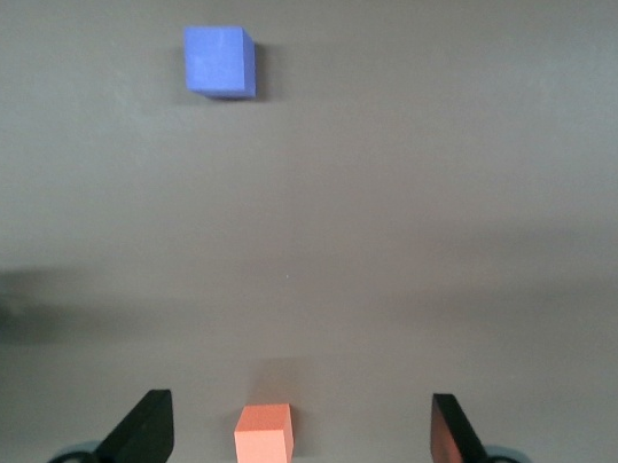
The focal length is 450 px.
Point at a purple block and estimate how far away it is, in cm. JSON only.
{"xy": [218, 61], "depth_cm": 44.4}
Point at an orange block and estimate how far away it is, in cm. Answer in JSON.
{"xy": [265, 440], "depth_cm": 53.3}
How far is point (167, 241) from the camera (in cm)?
54.1
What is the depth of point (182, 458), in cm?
60.2
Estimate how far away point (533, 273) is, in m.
0.547
